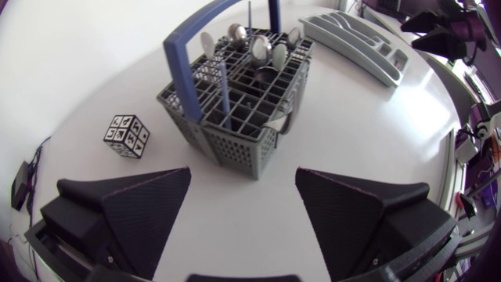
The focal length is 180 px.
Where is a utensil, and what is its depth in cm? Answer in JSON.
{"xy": [260, 45], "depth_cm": 20.1}
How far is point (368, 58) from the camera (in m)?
0.352
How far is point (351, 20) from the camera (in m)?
0.521
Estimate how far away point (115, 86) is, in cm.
44.6
